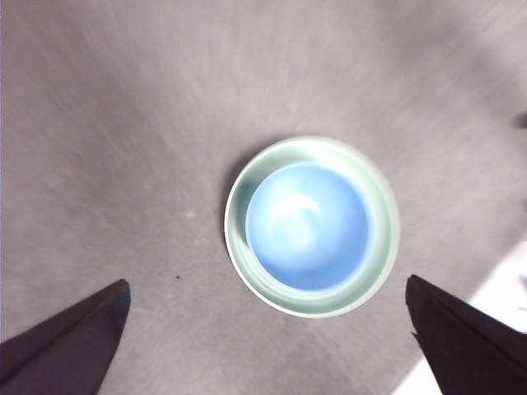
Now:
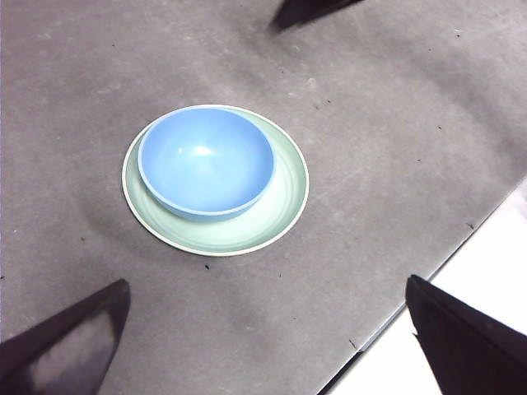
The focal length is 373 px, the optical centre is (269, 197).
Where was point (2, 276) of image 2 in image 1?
out of view
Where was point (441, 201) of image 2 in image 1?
hidden
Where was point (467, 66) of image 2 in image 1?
[489, 80]
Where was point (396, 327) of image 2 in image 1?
out of view
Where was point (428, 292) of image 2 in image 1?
on the gripper
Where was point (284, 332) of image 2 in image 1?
out of view
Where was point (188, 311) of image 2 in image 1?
out of view
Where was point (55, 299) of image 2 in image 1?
out of view
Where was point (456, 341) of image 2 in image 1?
on the gripper
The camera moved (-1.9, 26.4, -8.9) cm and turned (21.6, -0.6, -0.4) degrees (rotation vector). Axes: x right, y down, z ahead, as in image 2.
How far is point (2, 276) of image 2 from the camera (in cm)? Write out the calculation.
In image 1: out of view, so can't triangulate
Estimated depth ≈ 33.9 cm
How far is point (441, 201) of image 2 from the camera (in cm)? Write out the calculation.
In image 1: hidden, so can't triangulate
Estimated depth ≈ 46.8 cm
